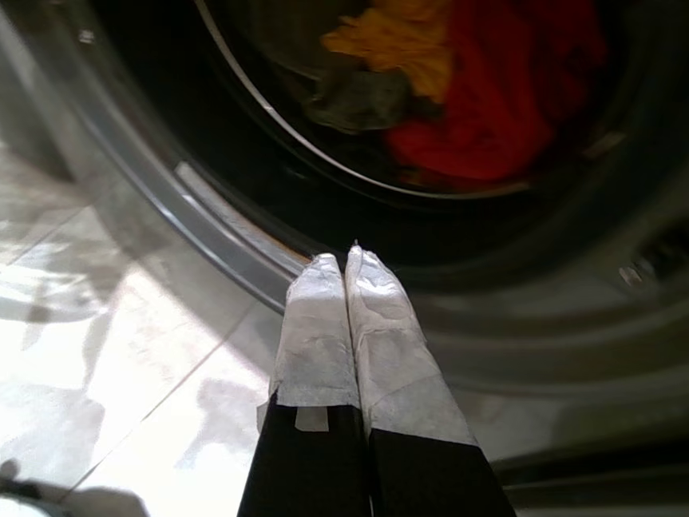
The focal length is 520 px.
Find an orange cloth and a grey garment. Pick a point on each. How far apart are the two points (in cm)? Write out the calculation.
Orange cloth: pixel (396, 34), depth ≈ 60.5 cm
Grey garment: pixel (353, 98), depth ≈ 58.2 cm
Gap in the image plane ≈ 9.9 cm
Depth gap = 60.5 - 58.2 = 2.3 cm
Straight-line distance = sqrt(gap in the image plane^2 + depth gap^2) = sqrt(9.9^2 + 2.3^2) = 10.2 cm
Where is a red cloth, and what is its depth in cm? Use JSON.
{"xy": [527, 42], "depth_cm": 54.8}
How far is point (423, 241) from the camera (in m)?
0.382
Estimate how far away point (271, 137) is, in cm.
49.0
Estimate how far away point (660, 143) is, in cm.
20.2
